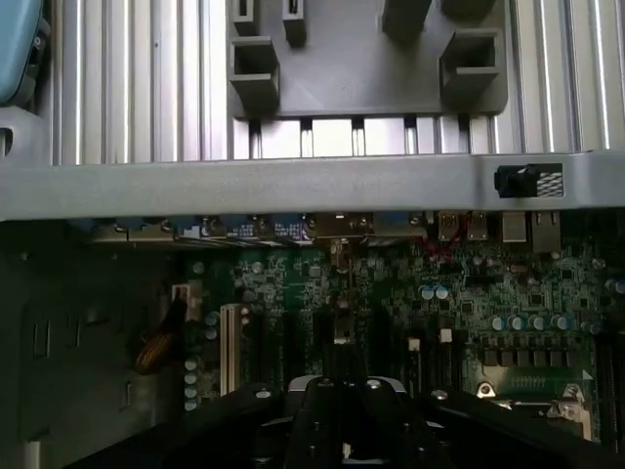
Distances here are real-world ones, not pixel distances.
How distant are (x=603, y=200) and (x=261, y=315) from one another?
8.10 inches

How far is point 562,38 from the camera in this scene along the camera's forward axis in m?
0.289

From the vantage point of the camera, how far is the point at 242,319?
259 mm

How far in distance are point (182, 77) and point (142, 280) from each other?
0.168 metres

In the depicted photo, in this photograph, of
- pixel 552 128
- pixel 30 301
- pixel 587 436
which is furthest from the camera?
pixel 552 128

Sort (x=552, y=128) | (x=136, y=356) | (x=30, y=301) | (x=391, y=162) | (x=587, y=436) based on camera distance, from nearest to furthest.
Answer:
(x=391, y=162), (x=30, y=301), (x=136, y=356), (x=587, y=436), (x=552, y=128)

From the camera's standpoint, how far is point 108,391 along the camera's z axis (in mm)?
192

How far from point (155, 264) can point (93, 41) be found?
20.0 cm

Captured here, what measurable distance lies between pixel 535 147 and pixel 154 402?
1.043 feet

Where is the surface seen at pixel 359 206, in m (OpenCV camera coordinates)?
(0.014, -0.010, 0.114)

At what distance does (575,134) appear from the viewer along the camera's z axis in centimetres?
28.3

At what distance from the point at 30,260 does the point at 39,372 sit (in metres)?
0.045

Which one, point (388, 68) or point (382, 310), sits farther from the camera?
point (388, 68)

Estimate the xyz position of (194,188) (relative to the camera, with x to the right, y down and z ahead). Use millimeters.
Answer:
(-35, -15, 116)

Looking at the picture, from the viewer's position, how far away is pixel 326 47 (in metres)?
0.292

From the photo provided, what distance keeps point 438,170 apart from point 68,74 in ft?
1.050

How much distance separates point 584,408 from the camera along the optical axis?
0.246m

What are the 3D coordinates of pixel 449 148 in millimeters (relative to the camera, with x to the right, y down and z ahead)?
(104, -68, 288)

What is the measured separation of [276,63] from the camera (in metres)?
0.273

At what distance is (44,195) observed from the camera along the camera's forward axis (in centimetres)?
11.8

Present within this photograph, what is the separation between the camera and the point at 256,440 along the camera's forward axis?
0.320 feet

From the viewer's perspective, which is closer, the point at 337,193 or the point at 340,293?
the point at 337,193

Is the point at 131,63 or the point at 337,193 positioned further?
the point at 131,63
